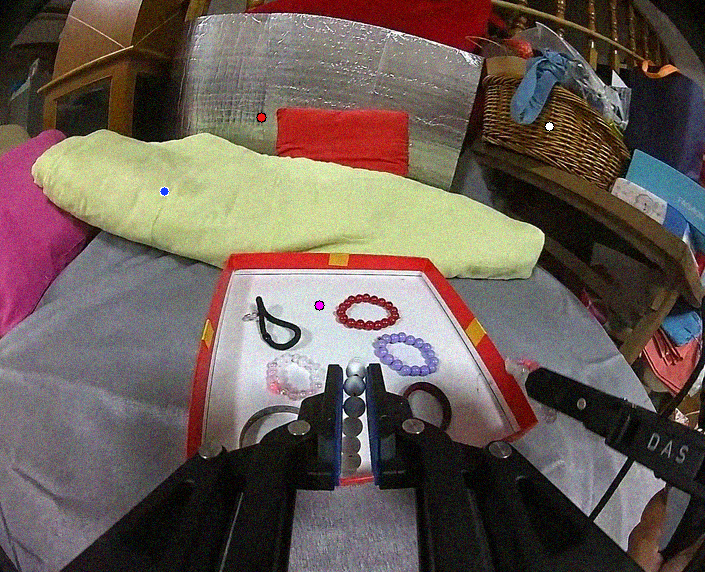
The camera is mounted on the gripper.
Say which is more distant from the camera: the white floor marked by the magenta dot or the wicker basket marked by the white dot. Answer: wicker basket
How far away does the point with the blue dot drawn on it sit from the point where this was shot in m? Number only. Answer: 0.290
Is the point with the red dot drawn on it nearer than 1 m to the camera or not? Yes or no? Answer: yes
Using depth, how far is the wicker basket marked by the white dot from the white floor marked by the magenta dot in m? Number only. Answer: 0.685
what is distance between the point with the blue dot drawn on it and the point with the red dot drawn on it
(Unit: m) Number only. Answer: 0.628
